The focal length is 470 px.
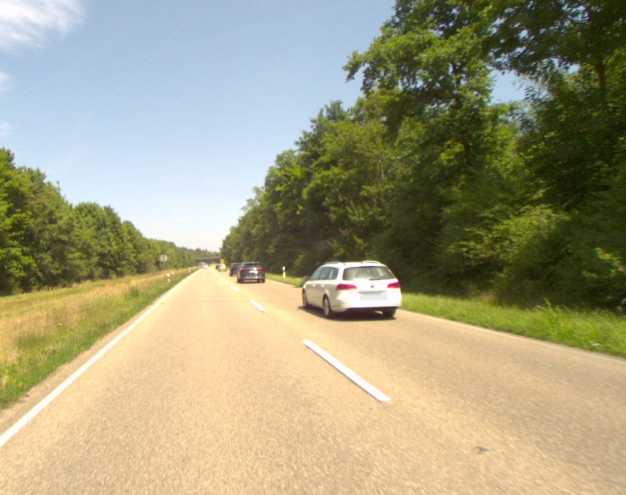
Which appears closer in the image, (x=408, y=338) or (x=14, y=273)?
(x=408, y=338)

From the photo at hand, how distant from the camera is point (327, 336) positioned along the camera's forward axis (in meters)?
10.4

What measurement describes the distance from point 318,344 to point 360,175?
1059 inches

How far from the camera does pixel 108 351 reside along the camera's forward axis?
8.48 m

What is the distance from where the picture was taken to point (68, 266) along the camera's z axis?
1832 inches

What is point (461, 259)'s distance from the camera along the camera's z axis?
21092mm

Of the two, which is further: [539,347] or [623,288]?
[623,288]

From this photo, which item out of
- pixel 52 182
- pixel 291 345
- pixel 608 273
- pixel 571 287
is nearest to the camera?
pixel 291 345

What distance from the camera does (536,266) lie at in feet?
55.0

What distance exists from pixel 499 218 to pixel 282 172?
45242mm

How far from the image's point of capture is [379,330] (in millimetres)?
11265

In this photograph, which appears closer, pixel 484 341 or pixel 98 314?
pixel 484 341

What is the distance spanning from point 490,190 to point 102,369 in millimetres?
15335

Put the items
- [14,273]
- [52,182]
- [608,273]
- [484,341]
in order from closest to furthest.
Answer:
1. [484,341]
2. [608,273]
3. [14,273]
4. [52,182]

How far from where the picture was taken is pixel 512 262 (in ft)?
57.9

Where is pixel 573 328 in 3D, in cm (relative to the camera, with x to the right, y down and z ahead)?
(419, 141, 928)

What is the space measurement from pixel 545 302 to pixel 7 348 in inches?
562

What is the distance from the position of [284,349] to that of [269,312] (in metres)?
6.34

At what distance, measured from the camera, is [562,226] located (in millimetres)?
16812

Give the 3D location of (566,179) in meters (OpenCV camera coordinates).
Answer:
(8.63, -2.36, 19.92)

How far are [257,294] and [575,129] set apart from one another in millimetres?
14077

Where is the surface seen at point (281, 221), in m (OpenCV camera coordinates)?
(-4.68, -3.26, 60.31)

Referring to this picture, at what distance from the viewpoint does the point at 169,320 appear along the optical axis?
1331 cm
